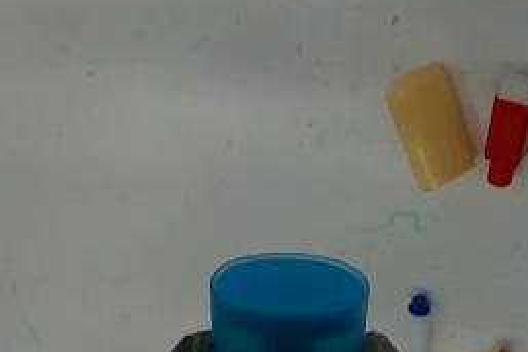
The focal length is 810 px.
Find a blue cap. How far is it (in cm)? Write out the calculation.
Location: (286, 311)
Edge pixels: (212, 350), (362, 350)
Apparent size = 362 - 212 = 150 px
Physical size ≈ 2.4 cm
Distance = focal length * physical size / apparent size = 810 * 2.4 / 150 = 13.0 cm
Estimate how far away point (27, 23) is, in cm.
39.0
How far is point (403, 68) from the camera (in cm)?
29.6
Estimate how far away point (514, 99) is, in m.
0.268
